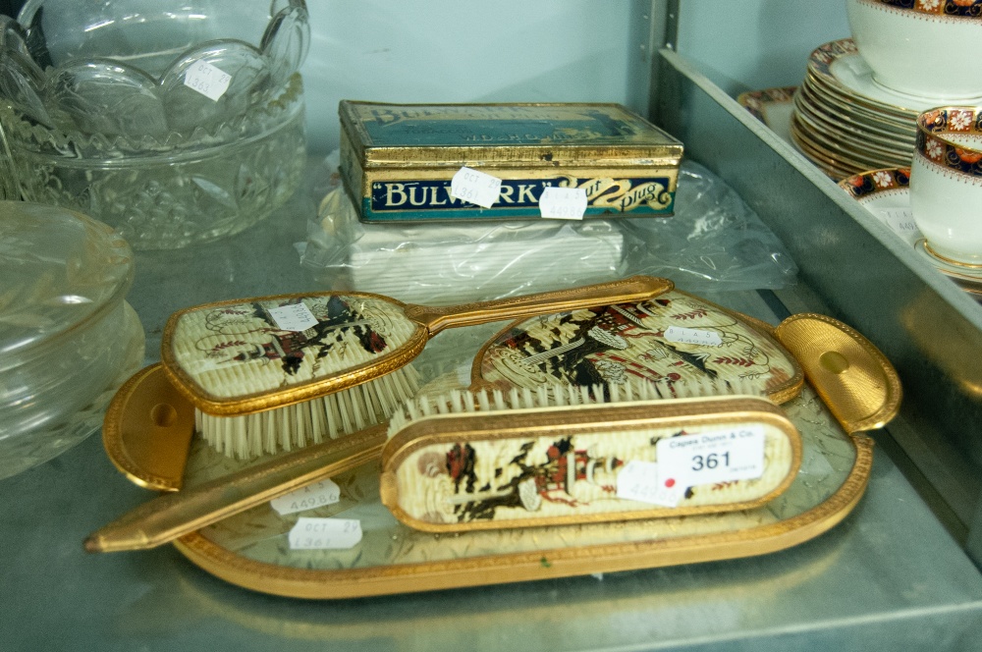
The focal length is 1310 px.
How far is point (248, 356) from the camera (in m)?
0.485
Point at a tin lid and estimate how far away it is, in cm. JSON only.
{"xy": [503, 135], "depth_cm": 61.3}
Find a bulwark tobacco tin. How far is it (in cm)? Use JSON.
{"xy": [510, 153], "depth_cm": 59.7}
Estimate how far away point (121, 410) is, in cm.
48.8
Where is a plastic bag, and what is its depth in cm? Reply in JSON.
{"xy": [549, 247], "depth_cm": 61.8}
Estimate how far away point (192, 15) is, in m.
0.698
